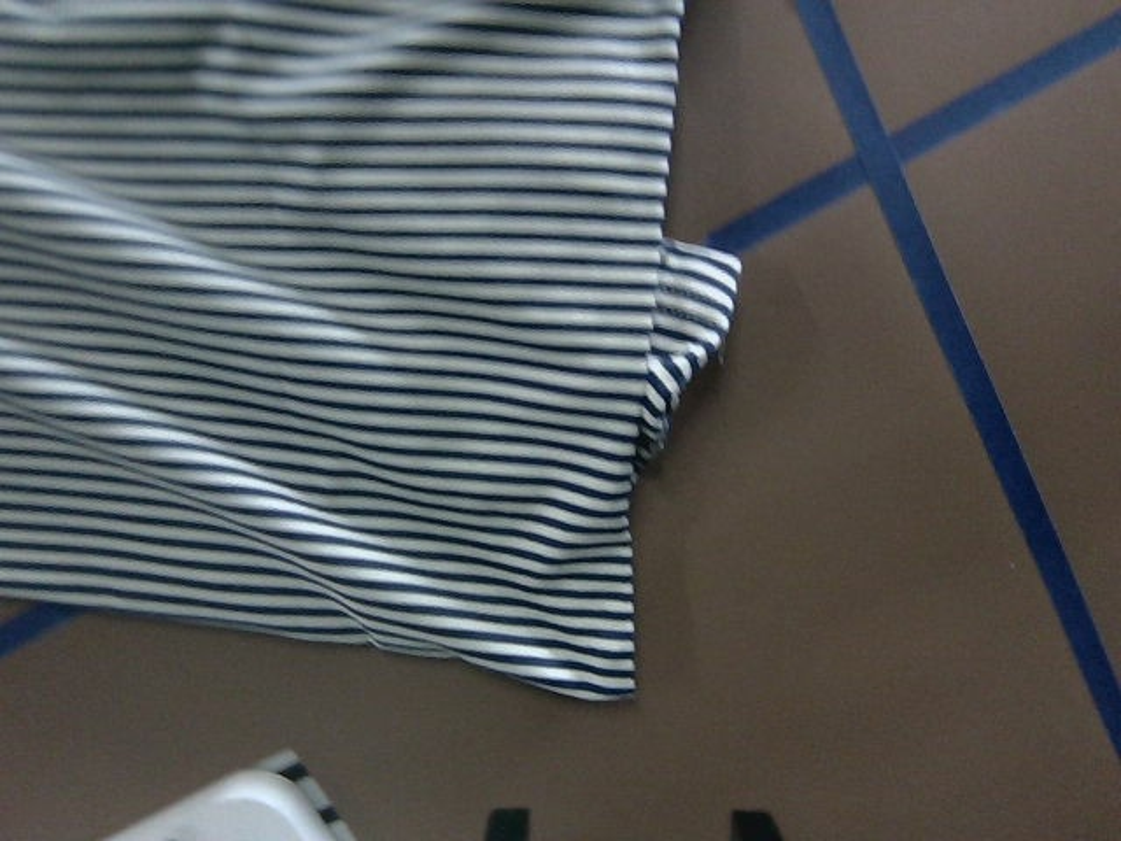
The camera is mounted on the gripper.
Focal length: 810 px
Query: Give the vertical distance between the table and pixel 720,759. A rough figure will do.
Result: 0 mm.
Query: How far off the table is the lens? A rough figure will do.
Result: 261 mm.
